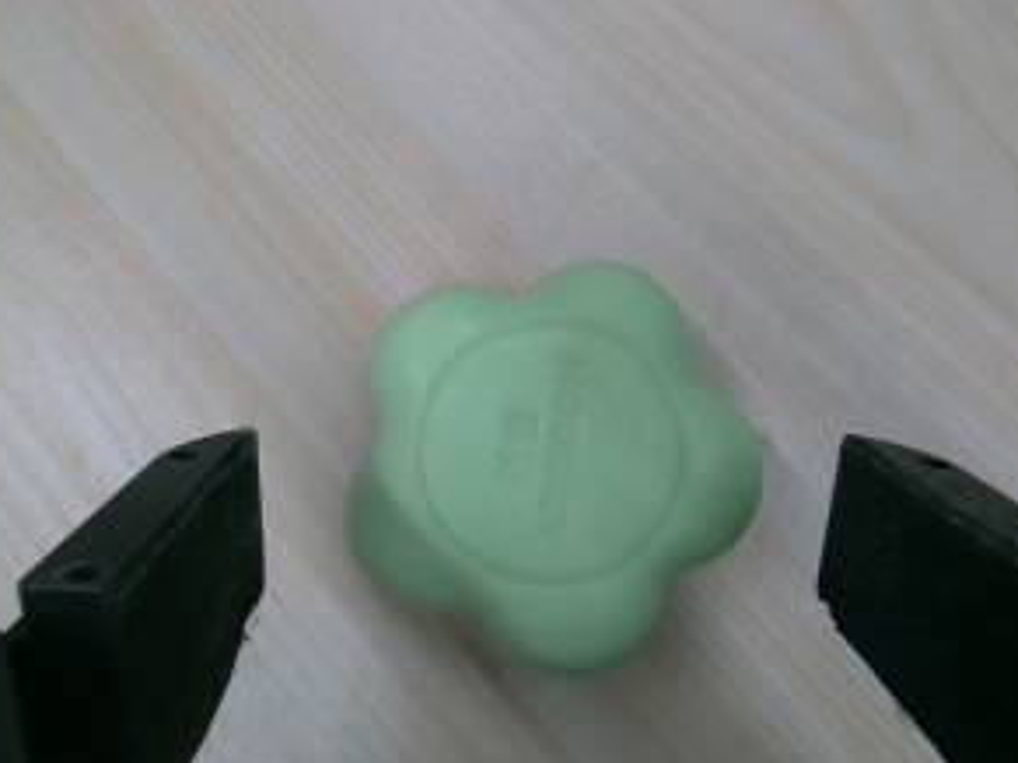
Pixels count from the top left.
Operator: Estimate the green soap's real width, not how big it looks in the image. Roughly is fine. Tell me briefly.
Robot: Just about 6 cm.
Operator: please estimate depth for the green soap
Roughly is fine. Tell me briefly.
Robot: 11 cm.
